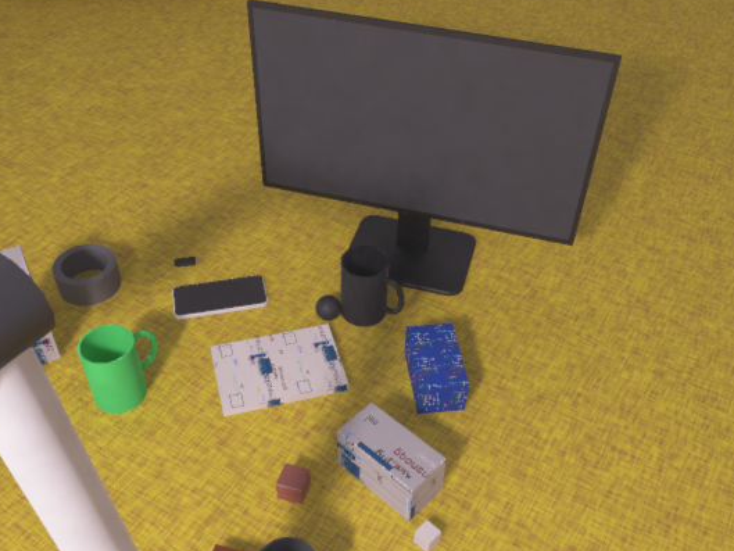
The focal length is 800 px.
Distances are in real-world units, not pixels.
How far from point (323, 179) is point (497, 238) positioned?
0.348 m

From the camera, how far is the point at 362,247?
1.296 metres

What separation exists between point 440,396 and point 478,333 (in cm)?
18.3

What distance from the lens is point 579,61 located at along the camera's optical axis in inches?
43.93

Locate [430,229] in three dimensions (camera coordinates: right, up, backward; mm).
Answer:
(119, 85, -1488)

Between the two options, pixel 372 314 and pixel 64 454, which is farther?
pixel 372 314

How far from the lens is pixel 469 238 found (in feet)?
4.830

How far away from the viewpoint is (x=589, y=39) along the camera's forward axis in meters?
2.088

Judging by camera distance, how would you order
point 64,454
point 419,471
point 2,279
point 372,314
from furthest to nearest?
point 372,314 → point 419,471 → point 64,454 → point 2,279

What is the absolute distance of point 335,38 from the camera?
1.199m

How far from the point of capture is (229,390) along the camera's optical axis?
47.04 inches

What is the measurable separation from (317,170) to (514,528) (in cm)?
67.0

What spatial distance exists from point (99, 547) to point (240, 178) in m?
1.101

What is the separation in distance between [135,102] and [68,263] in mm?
582

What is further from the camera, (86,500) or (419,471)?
(419,471)

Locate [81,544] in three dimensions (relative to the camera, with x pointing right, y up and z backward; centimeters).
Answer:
(-20.6, -19.4, -57.5)

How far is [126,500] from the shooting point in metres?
1.072

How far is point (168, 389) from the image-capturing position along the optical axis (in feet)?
3.978

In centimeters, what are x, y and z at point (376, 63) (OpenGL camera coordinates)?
(1.5, 31.9, -120.7)

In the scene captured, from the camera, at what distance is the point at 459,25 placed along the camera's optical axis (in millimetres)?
2130

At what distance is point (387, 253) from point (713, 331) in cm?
56.9

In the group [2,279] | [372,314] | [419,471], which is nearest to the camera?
[2,279]
